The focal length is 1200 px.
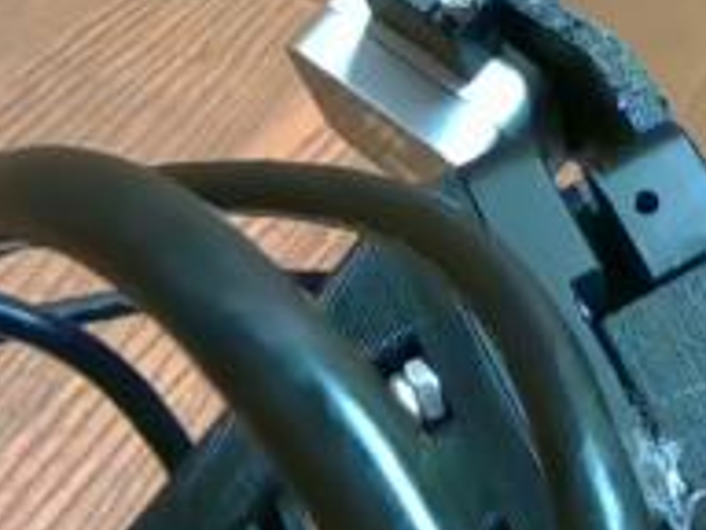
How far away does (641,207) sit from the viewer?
0.140 metres

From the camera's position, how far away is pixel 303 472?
67 mm

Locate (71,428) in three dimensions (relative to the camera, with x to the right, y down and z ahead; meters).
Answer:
(-0.109, 0.065, 0.547)

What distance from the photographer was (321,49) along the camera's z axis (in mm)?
186

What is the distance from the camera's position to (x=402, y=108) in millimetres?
178

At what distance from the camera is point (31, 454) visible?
1.748 feet

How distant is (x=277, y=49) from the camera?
0.787 meters

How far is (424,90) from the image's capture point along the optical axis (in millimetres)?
178

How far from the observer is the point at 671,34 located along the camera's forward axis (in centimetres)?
76.2

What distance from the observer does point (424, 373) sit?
0.130m
